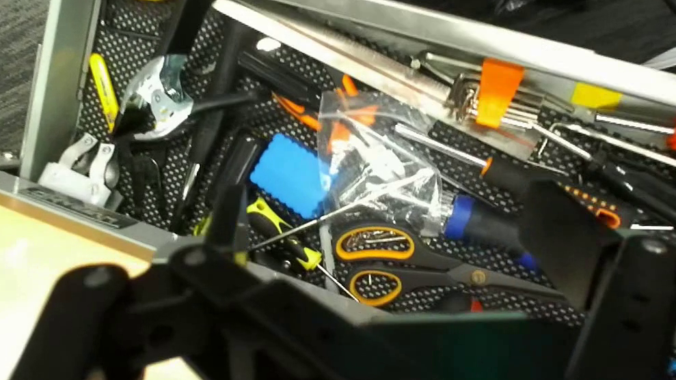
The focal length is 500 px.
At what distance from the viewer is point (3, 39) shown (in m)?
1.435

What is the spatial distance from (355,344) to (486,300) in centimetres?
36.8

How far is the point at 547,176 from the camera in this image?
0.383 m

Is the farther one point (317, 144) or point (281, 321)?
point (317, 144)

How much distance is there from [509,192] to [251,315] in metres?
0.342

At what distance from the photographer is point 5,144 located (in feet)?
4.806

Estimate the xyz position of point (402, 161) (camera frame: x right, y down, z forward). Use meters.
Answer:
(0.052, -0.023, 0.408)

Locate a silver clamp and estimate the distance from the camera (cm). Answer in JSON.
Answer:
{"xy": [160, 99], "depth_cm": 43.1}

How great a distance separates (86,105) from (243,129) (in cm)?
17.4

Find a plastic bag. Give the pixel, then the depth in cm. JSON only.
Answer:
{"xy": [383, 166], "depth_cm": 41.0}

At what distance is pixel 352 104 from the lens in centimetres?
41.6

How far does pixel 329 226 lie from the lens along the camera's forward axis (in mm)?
427

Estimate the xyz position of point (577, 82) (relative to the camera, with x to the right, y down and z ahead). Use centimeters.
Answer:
(16.6, -7.5, 35.6)

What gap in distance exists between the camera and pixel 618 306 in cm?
9.0

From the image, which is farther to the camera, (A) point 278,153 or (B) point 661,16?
(B) point 661,16

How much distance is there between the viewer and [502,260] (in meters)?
0.408

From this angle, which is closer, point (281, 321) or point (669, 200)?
point (281, 321)

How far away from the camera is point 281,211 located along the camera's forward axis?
44.3 cm

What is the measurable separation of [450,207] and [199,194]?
22.8 centimetres

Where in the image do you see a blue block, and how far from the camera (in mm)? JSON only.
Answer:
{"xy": [290, 174], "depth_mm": 427}

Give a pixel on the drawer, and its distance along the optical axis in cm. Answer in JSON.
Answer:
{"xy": [56, 71], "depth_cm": 45.2}
